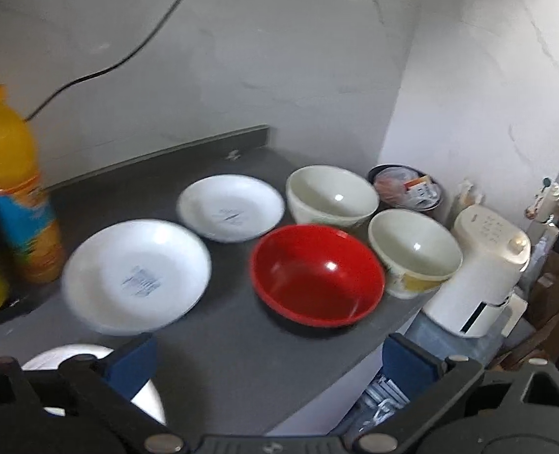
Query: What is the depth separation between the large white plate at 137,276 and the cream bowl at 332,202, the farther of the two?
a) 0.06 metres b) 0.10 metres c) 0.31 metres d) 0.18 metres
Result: d)
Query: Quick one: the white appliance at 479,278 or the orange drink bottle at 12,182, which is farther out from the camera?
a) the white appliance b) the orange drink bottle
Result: a)
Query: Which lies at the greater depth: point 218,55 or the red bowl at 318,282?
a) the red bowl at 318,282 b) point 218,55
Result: b)
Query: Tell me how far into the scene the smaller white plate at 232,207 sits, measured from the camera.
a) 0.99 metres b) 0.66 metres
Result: b)
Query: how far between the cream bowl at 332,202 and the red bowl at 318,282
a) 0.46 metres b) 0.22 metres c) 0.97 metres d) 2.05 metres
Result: b)
